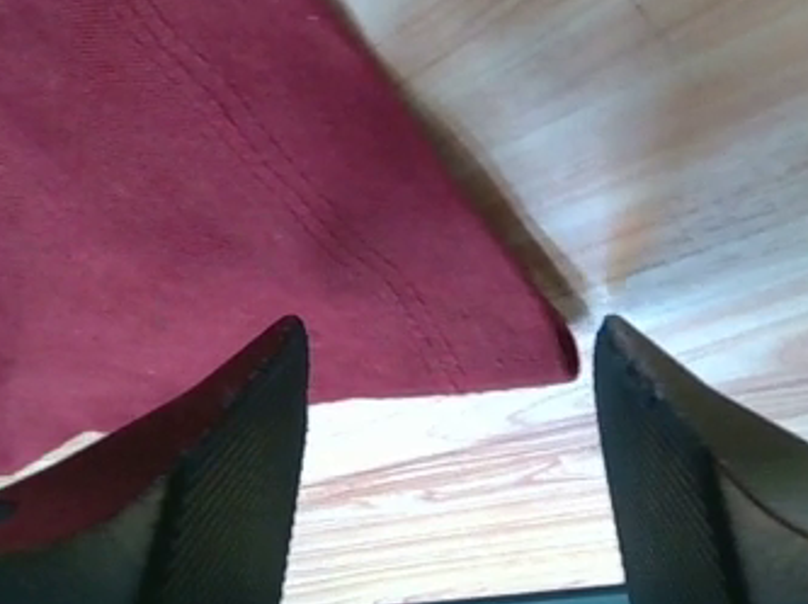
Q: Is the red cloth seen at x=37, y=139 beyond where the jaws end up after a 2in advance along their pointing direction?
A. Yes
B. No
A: B
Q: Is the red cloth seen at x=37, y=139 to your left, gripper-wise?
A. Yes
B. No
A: A
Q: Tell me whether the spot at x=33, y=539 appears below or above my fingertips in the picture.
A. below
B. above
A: A
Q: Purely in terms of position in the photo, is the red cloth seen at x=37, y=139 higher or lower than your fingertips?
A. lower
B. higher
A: B
